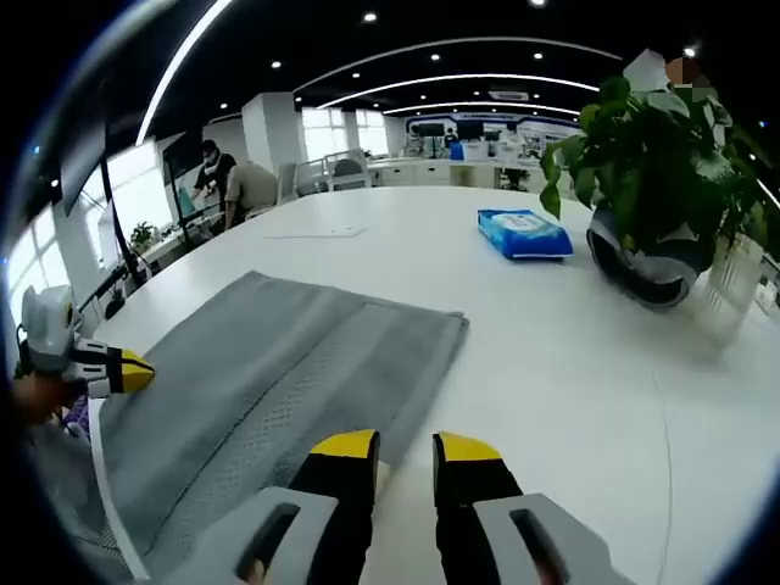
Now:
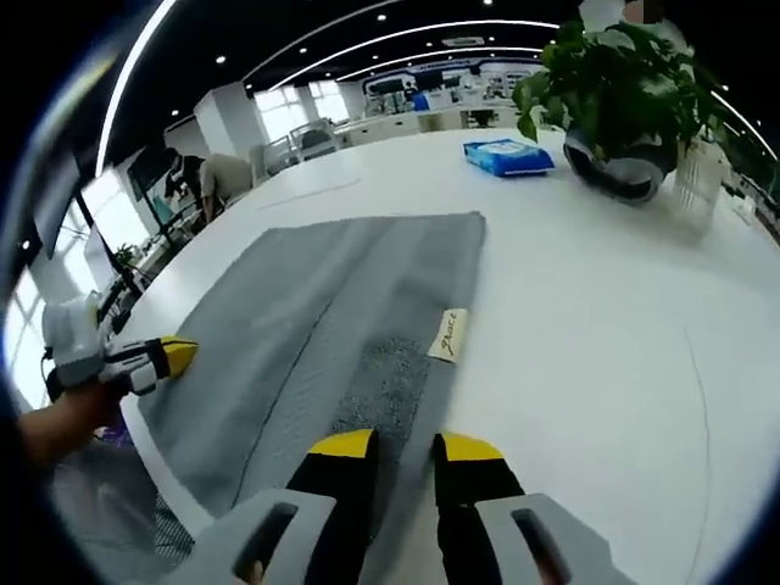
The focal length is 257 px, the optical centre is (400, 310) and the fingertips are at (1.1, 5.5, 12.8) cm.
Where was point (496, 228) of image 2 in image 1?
[483, 325]
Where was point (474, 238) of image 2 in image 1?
[449, 344]
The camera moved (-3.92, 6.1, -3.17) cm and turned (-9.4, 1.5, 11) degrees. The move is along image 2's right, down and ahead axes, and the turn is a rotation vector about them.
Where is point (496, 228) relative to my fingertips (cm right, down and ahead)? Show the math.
Match in image 1: (483, 325)
Lens distortion: too large to triangulate
Depth by eye ~ 24.7 cm
Right of the camera ~ 10.1 cm
Down from the camera ~ -8.6 cm
From the fingertips = (right, down, depth) - fingertips = (10.1, -8.6, 24.7) - (1.1, 5.5, 12.8) = (9.0, -14.1, 11.9) cm
Between the fingers? no
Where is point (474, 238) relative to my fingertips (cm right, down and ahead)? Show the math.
Match in image 1: (449, 344)
Lens distortion: too large to triangulate
Depth by eye ~ 23.9 cm
Right of the camera ~ 7.3 cm
Down from the camera ~ -7.1 cm
From the fingertips = (right, down, depth) - fingertips = (7.3, -7.1, 23.9) - (1.1, 5.5, 12.8) = (6.2, -12.6, 11.1) cm
Between the fingers? no
